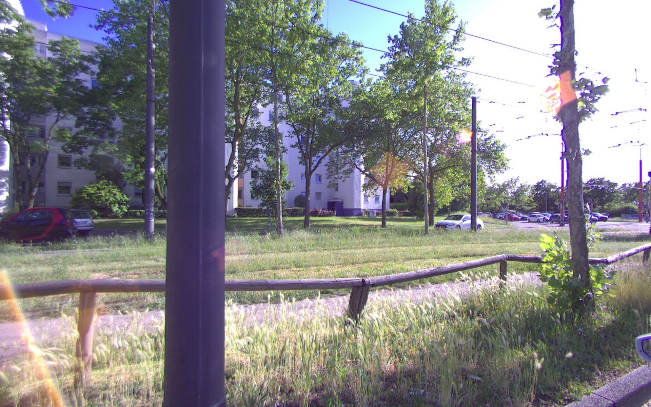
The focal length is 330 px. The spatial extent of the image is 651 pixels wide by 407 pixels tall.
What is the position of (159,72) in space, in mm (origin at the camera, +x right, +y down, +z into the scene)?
(-923, -706, 1834)

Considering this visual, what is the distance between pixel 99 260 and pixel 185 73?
28.0 ft

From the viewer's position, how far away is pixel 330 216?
39970 millimetres

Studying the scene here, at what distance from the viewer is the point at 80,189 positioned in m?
32.5

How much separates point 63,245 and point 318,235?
9.52 meters

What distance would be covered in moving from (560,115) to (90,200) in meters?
38.2

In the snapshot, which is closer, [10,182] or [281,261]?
[281,261]

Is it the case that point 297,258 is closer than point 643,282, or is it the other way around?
point 643,282

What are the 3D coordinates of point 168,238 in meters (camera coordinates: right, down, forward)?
(-6.10, 1.21, 12.79)

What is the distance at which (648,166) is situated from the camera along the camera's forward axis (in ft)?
77.4

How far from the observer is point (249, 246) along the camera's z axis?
11.3 meters

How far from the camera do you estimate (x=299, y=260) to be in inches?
337

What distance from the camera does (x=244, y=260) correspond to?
8.24 m

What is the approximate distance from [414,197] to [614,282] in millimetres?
44402

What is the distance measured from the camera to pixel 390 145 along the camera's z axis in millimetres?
34334

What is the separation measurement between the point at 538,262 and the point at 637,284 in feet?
5.77

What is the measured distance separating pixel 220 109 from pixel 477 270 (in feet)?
23.6

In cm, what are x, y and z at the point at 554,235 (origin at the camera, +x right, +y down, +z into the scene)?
(300, 38, 441)

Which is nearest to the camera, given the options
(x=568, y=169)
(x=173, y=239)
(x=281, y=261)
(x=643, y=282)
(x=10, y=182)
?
(x=568, y=169)

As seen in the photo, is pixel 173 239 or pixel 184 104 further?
pixel 173 239

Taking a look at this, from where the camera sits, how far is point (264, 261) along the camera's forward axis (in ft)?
27.1

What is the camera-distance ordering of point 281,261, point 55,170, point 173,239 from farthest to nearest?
point 55,170, point 173,239, point 281,261

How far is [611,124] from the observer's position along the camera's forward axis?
63.0ft
